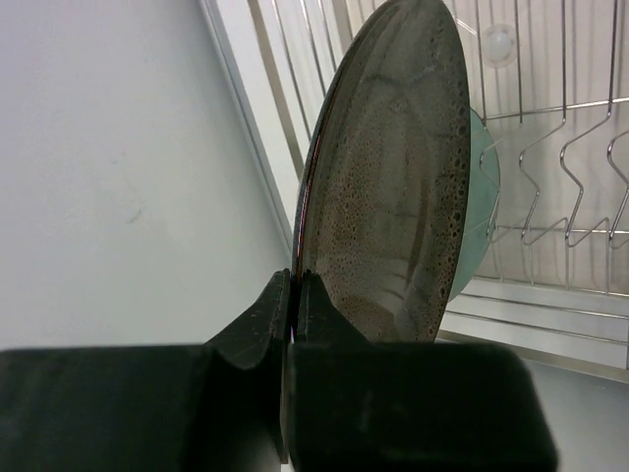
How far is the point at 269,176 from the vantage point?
2.130 ft

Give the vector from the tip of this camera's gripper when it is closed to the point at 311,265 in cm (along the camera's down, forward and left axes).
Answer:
(-0.7, 0.7, -0.4)

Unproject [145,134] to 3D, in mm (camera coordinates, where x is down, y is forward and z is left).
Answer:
(-145, 543, 244)

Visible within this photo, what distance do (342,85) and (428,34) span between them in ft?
0.248

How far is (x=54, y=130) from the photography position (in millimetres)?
465

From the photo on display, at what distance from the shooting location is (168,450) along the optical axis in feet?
0.114

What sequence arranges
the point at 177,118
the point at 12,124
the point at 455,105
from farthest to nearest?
1. the point at 177,118
2. the point at 12,124
3. the point at 455,105

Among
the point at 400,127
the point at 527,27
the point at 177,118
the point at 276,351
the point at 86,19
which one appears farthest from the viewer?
the point at 177,118

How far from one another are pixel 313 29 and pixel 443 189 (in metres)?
0.300

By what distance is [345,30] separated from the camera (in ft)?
1.371

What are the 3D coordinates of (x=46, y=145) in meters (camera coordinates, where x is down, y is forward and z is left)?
(-0.110, 0.460, 0.328)

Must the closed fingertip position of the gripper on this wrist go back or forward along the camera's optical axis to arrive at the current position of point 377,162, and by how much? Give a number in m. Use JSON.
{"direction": "forward", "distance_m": 0.044}

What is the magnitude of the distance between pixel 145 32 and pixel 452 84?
1.600 feet

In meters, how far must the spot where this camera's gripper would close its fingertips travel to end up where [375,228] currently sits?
0.066

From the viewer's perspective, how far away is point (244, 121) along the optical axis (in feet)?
2.069

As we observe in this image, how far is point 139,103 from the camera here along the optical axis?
0.534 meters

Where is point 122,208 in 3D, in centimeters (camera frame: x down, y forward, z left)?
(-3.8, 52.7, 27.0)

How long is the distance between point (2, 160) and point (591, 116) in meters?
0.595

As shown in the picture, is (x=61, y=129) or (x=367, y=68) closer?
(x=367, y=68)

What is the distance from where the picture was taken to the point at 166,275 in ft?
1.894

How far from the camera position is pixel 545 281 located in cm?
39.0

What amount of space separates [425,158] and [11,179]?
1.532 ft

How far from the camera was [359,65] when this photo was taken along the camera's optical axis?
0.526ft

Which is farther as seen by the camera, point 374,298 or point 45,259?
point 45,259

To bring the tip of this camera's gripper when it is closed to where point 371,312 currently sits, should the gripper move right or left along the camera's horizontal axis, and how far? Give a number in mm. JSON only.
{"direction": "right", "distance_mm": 34}

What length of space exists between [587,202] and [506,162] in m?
0.078
